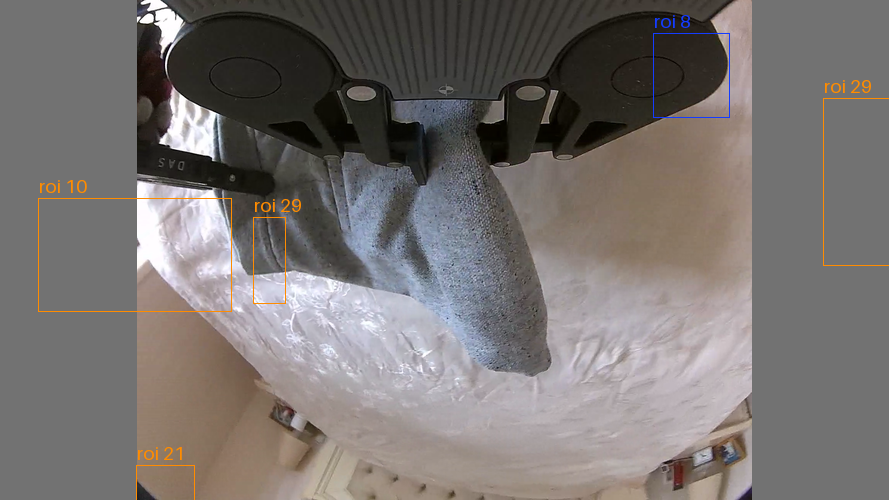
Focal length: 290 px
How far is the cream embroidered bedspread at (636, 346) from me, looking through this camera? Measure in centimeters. Approx. 34 cm.
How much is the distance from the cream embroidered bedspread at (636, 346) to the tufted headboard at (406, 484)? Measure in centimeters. Approx. 155 cm.
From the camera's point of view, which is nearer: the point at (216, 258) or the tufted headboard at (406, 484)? The point at (216, 258).
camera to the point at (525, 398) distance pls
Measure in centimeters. Approx. 50 cm.
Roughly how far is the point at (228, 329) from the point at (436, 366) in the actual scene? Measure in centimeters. Approx. 80 cm.
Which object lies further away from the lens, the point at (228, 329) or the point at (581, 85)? The point at (228, 329).
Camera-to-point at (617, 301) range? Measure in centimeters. Approx. 31 cm.
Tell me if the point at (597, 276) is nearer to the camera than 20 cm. No.
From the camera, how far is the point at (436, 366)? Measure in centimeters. Approx. 50 cm.
